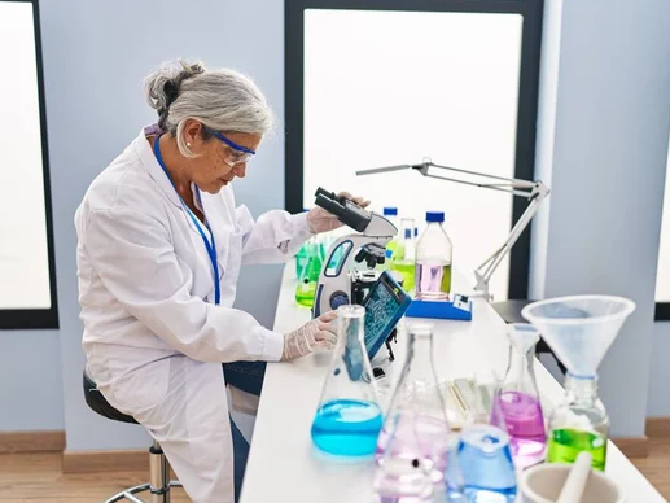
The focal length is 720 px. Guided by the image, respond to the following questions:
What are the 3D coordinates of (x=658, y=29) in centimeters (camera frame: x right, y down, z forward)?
(117, -80, 259)

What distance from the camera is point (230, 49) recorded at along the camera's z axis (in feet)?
8.37

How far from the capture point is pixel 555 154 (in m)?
2.66

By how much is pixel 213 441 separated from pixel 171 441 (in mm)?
109

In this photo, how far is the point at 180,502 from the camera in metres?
2.59

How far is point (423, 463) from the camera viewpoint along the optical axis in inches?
41.4

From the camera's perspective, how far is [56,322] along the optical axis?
2823 millimetres

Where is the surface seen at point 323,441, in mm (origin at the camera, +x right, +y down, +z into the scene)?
(-20, 320, 1218)

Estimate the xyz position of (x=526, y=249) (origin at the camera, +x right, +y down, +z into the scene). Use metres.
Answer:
(0.77, -0.01, 2.89)

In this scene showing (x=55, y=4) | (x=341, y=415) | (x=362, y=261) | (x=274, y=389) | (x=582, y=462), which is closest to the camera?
(x=582, y=462)

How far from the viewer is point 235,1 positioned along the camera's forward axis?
2519mm

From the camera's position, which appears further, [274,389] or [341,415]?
[274,389]

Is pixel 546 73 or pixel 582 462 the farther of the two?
pixel 546 73

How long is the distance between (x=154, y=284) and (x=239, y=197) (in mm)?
1066

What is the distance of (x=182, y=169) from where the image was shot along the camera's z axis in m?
1.80

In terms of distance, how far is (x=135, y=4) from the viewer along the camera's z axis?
249 centimetres

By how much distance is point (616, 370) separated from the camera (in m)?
2.84

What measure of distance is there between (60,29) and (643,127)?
6.91 ft

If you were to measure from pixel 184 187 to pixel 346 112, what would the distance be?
1.05 m

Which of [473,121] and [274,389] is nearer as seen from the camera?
[274,389]

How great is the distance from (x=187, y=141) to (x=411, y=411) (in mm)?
934

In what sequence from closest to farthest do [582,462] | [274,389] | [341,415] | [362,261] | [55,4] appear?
[582,462]
[341,415]
[274,389]
[362,261]
[55,4]

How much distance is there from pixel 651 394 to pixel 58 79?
262 cm
